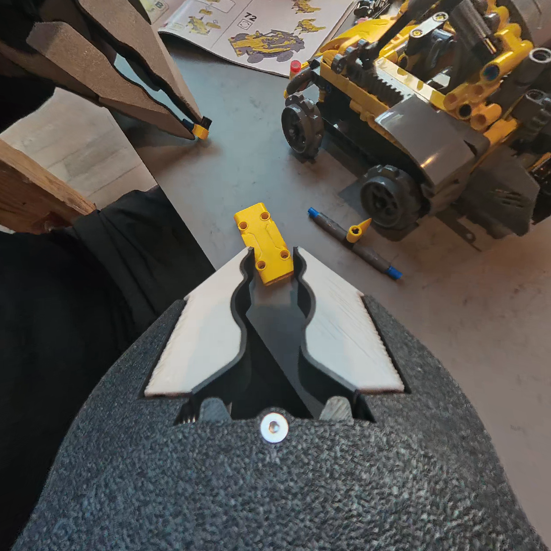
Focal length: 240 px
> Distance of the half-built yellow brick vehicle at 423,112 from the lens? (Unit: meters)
0.108 m
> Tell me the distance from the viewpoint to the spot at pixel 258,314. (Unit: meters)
0.150 m
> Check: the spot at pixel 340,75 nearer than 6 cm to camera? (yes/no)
No
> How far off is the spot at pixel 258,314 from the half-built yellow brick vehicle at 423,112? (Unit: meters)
0.132 m
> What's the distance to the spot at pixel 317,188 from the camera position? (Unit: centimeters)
17.5 cm
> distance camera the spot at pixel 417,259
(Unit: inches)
5.9 in
